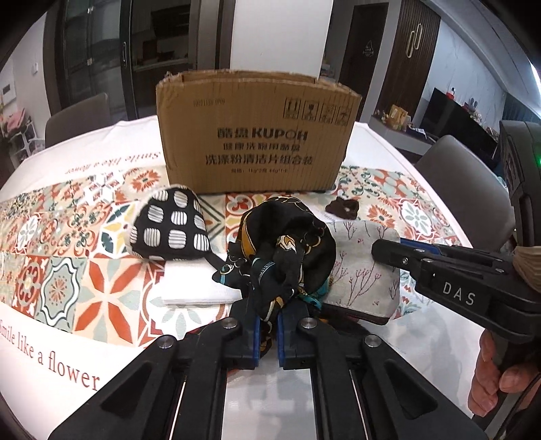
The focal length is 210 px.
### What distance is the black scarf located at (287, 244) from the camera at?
The black scarf located at (287, 244) appears at a camera distance of 4.2 inches.

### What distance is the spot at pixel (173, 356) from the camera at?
The spot at pixel (173, 356) appears at a camera distance of 2.2 inches.

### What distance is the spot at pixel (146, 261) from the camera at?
The spot at pixel (146, 261) appears at a camera distance of 7.8 inches.

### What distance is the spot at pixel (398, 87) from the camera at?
The spot at pixel (398, 87) appears at a camera distance of 66.5 inches.

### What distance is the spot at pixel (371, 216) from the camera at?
The spot at pixel (371, 216) appears at a camera distance of 11.2 inches.

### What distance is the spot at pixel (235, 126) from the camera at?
The spot at pixel (235, 126) appears at a camera distance of 7.9 inches.

